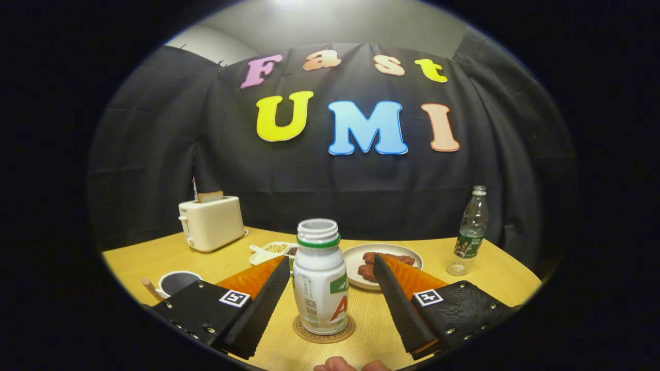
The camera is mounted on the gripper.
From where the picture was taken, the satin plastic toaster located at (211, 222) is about 42 centimetres away.
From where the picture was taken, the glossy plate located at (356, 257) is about 38 centimetres away.
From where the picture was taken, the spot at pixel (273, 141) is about 76 centimetres away.
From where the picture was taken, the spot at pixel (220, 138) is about 83 centimetres away.
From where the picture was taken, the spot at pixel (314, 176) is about 73 centimetres away.
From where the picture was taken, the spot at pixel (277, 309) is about 20 centimetres away.
